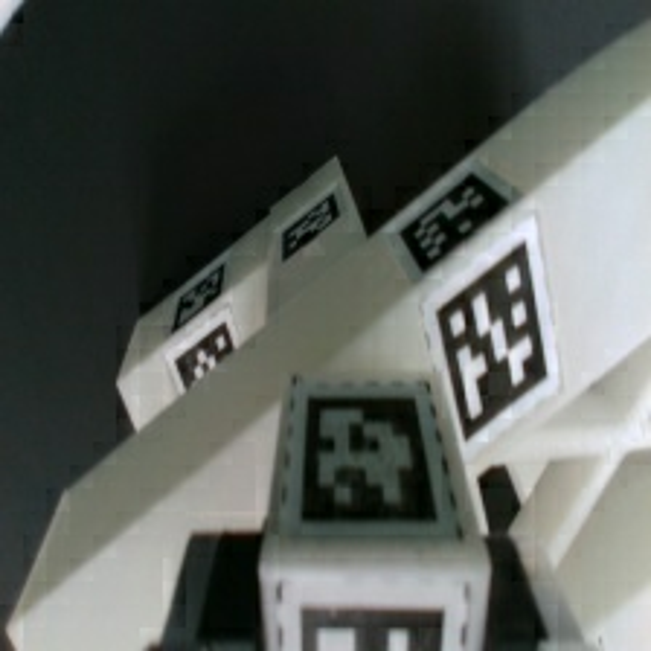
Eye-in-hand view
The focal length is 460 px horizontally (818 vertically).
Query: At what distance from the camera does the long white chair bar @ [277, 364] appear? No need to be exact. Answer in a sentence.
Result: Measured from the camera, the long white chair bar @ [277, 364] is 11 cm away.
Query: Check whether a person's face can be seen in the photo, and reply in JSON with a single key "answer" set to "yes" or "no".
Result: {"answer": "no"}
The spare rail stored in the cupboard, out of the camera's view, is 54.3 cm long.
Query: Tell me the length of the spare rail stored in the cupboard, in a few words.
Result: 54.3 cm long
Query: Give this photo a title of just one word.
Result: Markers
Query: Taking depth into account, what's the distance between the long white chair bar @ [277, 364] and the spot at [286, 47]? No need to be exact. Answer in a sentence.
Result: Measured point to point, the long white chair bar @ [277, 364] and the spot at [286, 47] are 10 cm apart.
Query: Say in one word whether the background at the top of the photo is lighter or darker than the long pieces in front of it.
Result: Darker
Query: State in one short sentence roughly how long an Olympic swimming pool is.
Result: An Olympic swimming pool is 50 metres long.
